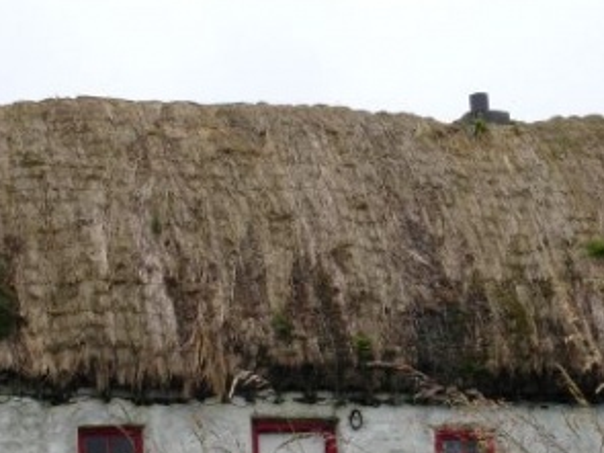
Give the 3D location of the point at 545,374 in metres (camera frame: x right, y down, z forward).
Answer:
(2.36, 1.43, 15.44)

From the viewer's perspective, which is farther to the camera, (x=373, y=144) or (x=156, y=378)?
(x=373, y=144)

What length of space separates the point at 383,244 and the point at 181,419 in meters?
3.00

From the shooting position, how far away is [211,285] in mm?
15413

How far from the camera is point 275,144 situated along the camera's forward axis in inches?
701

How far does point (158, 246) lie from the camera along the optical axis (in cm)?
1576

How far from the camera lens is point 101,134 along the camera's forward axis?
1738 cm

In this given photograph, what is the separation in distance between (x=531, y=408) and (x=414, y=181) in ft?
10.5

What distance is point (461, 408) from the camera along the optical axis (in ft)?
47.0

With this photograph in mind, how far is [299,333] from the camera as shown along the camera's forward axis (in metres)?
15.1

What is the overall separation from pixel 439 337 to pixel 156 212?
3.12 m

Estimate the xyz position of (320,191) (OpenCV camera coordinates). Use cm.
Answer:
(20, -37, 1696)

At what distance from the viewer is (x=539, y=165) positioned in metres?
18.2

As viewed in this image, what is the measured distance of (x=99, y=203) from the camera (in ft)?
53.2

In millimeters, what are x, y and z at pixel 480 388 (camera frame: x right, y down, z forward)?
(1710, 1555, 15324)

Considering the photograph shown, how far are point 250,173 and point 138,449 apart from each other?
382 cm

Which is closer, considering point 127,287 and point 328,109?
point 127,287

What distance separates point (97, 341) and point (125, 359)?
1.05 feet

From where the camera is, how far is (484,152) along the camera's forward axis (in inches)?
725

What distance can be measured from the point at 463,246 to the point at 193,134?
3.31m
